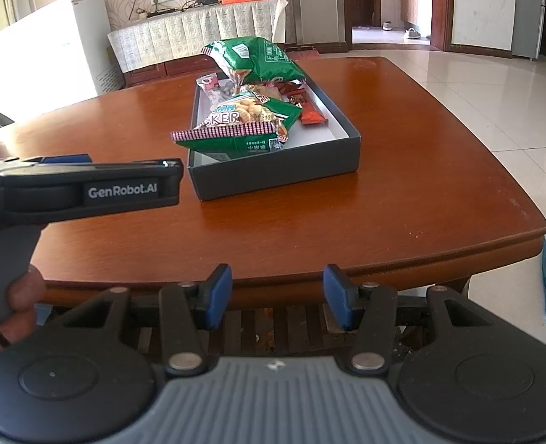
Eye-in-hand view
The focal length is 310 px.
distance from camera to point <423, 199>:
28.2 centimetres
point <94, 88> range from camera:
175.9 centimetres
viewer distance to point <250, 270>:
24.9 centimetres
point <481, 39> or point <417, 3> in front:
point <481, 39>
depth of point <335, 187>:
31.0 centimetres
